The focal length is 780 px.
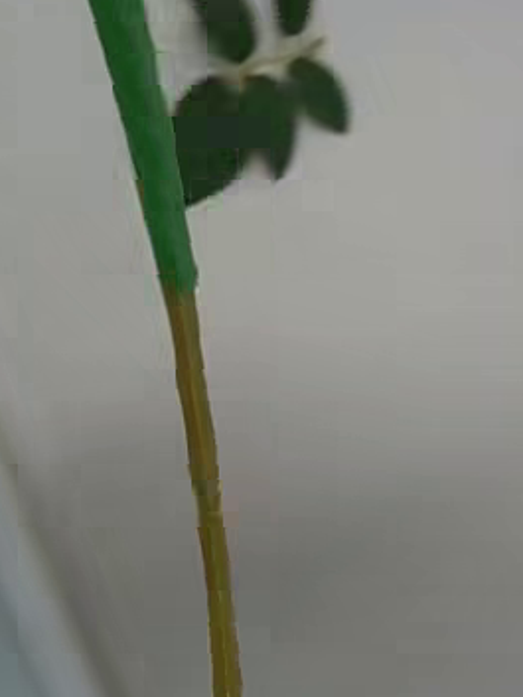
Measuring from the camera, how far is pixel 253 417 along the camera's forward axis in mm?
353

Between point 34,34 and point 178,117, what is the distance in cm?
8.2

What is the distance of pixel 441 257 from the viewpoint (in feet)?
1.367

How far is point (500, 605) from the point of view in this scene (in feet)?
1.184

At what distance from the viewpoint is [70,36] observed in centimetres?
38.9

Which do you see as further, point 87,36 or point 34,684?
point 87,36

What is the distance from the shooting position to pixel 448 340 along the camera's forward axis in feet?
1.314

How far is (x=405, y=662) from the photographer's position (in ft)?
1.107

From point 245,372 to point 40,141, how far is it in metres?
0.145

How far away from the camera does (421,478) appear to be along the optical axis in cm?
37.0

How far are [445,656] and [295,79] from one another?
0.298 meters

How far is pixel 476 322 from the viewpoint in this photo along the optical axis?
0.410 meters

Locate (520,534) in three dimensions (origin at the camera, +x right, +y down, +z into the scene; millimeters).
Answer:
(126, 91, 377)

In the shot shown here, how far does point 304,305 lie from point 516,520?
0.485 ft

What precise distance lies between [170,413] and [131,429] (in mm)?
19

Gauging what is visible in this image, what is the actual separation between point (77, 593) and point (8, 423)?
2.98 inches

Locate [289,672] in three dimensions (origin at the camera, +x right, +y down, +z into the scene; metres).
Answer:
(0.012, 0.138, 0.320)

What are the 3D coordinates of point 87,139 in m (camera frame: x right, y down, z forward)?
(-0.083, -0.099, 0.373)

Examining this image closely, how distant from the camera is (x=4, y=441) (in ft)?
1.033

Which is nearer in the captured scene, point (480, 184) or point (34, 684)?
point (34, 684)
